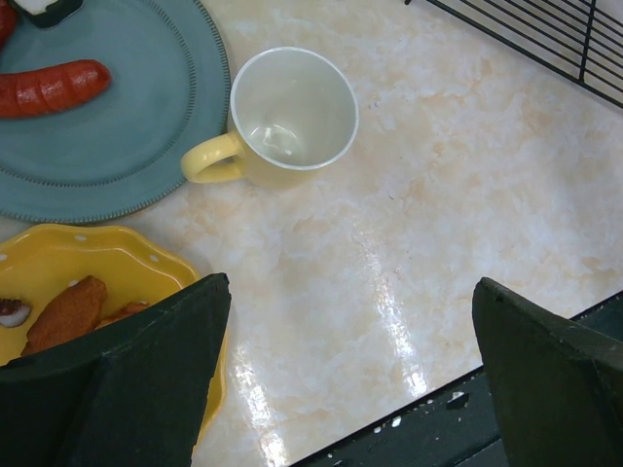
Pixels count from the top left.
Suppose the lens faces south horizontally: is the blue-grey plate seen at (x=77, y=165) more to the east or west of the image centre?
Options: west | east
Answer: east
With the gripper at the image centre, which of its sides is more likely to bump the red sausage seen at (x=25, y=94), right or left?
Options: left | right
Answer: left
From the camera's view, if a tape measure were pulled out from the red sausage seen at (x=25, y=94) to reach the gripper, which way would it extend, left or right?
Options: right | left
Answer: right
Which direction of camera yaw, right or left, would take the blue-grey plate seen at (x=77, y=165) farther from the middle of the image?
Options: left | right
Answer: right
